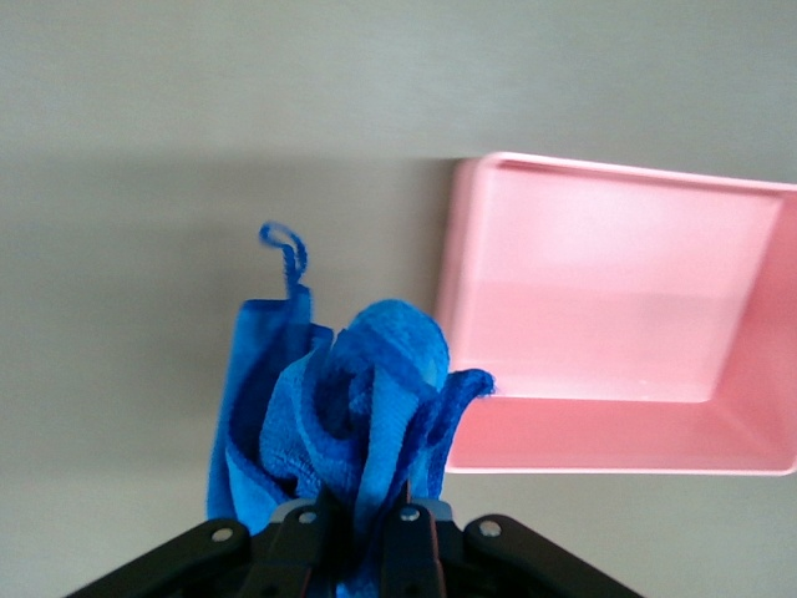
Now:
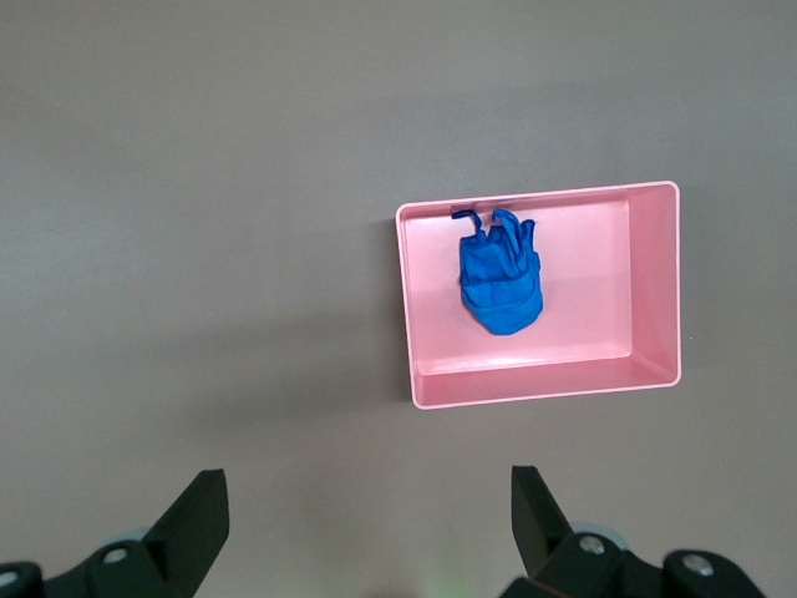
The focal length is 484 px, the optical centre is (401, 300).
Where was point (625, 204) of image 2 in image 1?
[776, 202]
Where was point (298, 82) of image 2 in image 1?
out of view
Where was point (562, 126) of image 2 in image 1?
[738, 60]
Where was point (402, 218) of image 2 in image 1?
[470, 164]
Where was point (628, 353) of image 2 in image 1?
[704, 398]
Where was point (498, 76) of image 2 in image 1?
out of view
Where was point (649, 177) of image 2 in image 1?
out of view
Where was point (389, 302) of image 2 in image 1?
[411, 286]
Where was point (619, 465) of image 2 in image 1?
[647, 519]
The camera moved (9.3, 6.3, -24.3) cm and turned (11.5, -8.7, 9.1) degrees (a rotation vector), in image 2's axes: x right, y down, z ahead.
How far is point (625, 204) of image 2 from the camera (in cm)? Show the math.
Match in image 1: (776, 202)
Lens distortion: small
Without the rotation = (776, 202) rotated by (-11.5, 8.7, -9.1) degrees = (877, 224)
Disparity in x = 877 - 625 = 252 px
Pixels from centre = 877 - 401 = 476 px
Depth = (focal length * move right - pixels from centre * move ahead) / disparity = (484 * 9.3 - 476 * (-24.3)) / 252 = (4501.2 - (-11566.8)) / 252 = 16068 / 252 = 63.8 cm
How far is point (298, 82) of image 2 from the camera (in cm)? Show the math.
Match in image 1: out of view, so can't triangulate
Depth: about 60.9 cm
